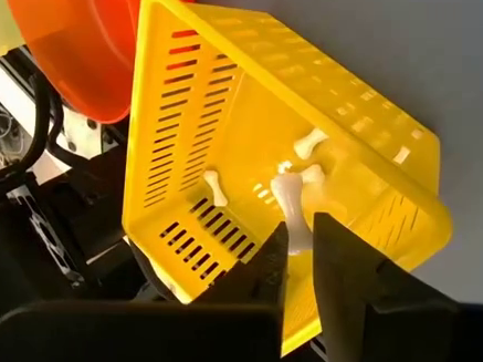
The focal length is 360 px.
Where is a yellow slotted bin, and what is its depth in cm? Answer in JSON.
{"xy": [272, 145], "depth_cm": 18.3}
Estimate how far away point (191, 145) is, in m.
0.191
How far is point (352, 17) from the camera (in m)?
0.132
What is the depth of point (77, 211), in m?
0.208
